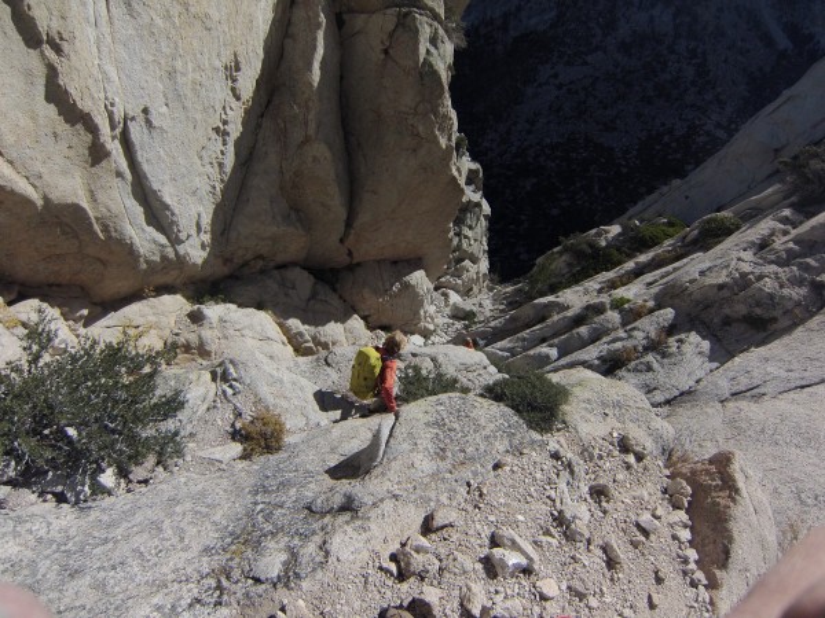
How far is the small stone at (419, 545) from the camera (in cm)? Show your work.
Endpoints: (407, 538), (433, 551)
Real size ~ 24.4 cm
Size in the image = sqrt((433 - 407)**2 + (551 - 538)**2) = 29 px
Focal length ~ 670 px
Distance from the camera = focal length * real size / size in the image = 670 * 24.4 / 29 = 563.7 cm
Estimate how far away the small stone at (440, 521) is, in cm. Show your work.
Endpoints: (425, 523), (458, 513)
Real size ~ 31.4 cm
Size in the image = sqrt((458 - 425)**2 + (523 - 513)**2) = 34 px
Distance from the camera = focal length * real size / size in the image = 670 * 31.4 / 34 = 618.8 cm
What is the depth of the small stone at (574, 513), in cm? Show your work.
Endpoints: (558, 513), (590, 513)
Real size ~ 30.7 cm
Size in the image = 590 - 558 = 32 px
Distance from the camera = focal length * real size / size in the image = 670 * 30.7 / 32 = 642.8 cm
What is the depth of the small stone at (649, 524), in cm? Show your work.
Endpoints: (639, 516), (656, 533)
Real size ~ 23.4 cm
Size in the image = sqrt((656 - 639)**2 + (533 - 516)**2) = 24 px
Distance from the camera = focal length * real size / size in the image = 670 * 23.4 / 24 = 653.2 cm
